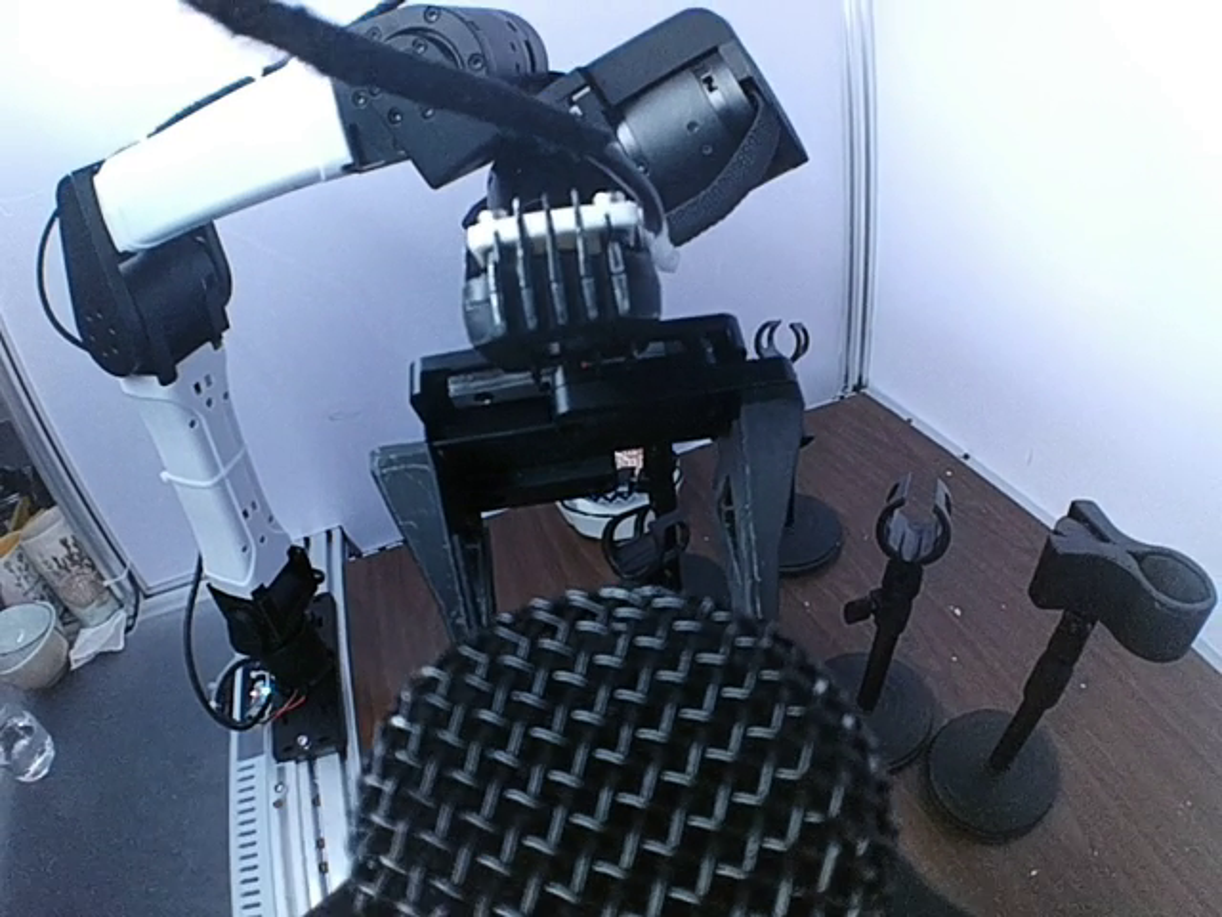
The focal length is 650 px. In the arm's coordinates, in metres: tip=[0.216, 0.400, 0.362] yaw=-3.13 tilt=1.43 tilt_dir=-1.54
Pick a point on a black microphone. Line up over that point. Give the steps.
Black microphone: at (621, 749)
Spot straight below the gripper: (631, 800)
Error right in the picture: about 0.003 m
Error up in the picture: about -0.010 m (measured in the arm's xy plane; from this camera angle, the point appears above the landing spot)
Picture right, in the arm's axes = (cos(yaw), sin(yaw)) = (cos(-3.13), sin(-3.13)) = (-1.000, -0.012)
Picture up, in the arm's axes = (-sin(yaw), cos(yaw)) = (0.012, -1.000)
Move = error right * picture right + error up * picture up = 0.003 * (-1.000, -0.012) + (-0.010) * (0.012, -1.000) = (-0.003, 0.010) m
Target = tip + move = (0.216, 0.400) + (-0.003, 0.010) = (0.213, 0.410) m
Distance to move = sqrt((-0.003)^2 + 0.010^2) = 0.010 m
Lined up to begin with (within 0.02 m)? 0.010 < 0.02, so yes
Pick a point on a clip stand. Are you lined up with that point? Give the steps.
Clip stand: at (898, 702)
Spot straight below the gripper: (631, 800)
Error right in the picture: about 0.176 m
Error up in the picture: about 0.224 m
Picture right, in the arm's axes = (cos(yaw), sin(yaw)) = (cos(-3.13), sin(-3.13)) = (-1.000, -0.012)
Picture up, in the arm's axes = (-sin(yaw), cos(yaw)) = (0.012, -1.000)
Move = error right * picture right + error up * picture up = 0.176 * (-1.000, -0.012) + 0.224 * (0.012, -1.000) = (-0.173, -0.226) m
Target = tip + move = (0.216, 0.400) + (-0.173, -0.226) = (0.043, 0.174) m
Distance to move = sqrt((-0.173)^2 + (-0.226)^2) = 0.285 m
Lined up (within 0.02 m)? 0.285 >= 0.02, so no
